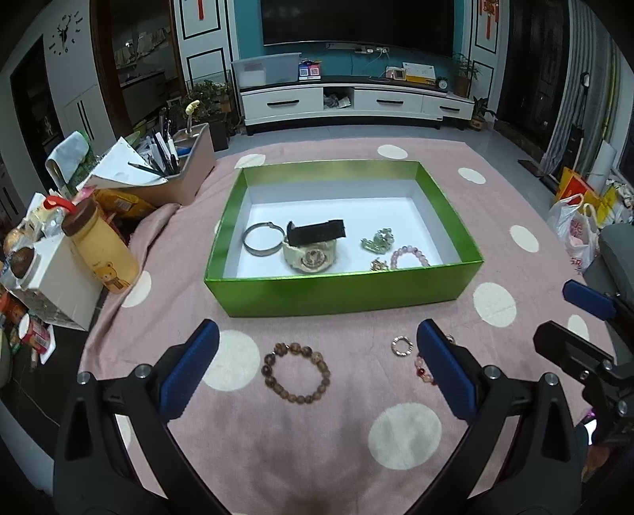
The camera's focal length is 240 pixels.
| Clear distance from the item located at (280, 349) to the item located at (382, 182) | 3.1 cm |
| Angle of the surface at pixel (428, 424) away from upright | 90 deg |
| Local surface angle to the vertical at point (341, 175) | 2 deg |
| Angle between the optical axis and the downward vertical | 39 deg |
